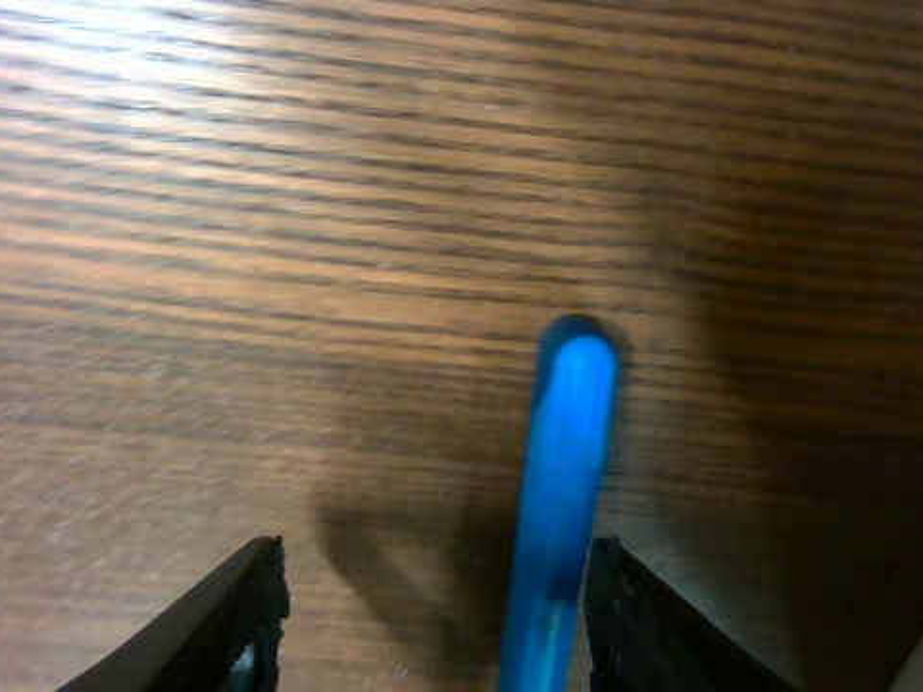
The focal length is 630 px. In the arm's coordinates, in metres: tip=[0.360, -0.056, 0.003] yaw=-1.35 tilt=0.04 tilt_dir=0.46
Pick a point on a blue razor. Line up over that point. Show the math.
Blue razor: pixel (570, 462)
Going straight down, the gripper lands at: (436, 504)
Offset right in the image ≈ 0.020 m
Offset up in the image ≈ 0.016 m
Image right, in the arm's axes = (cos(yaw), sin(yaw)) = (cos(-1.35), sin(-1.35)) = (0.219, -0.976)
Image up, in the arm's axes = (-sin(yaw), cos(yaw)) = (0.976, 0.219)
Move = offset right × image right + offset up × image up = 0.020 × (0.219, -0.976) + 0.016 × (0.976, 0.219) = (0.020, -0.016) m
New position = tip + move = (0.360, -0.056) + (0.020, -0.016) = (0.380, -0.072) m
Distance to move = √(0.020² + (-0.016)²) = 0.026 m
Lined up already (within 0.02 m)? 0.026 ≥ 0.02, so no
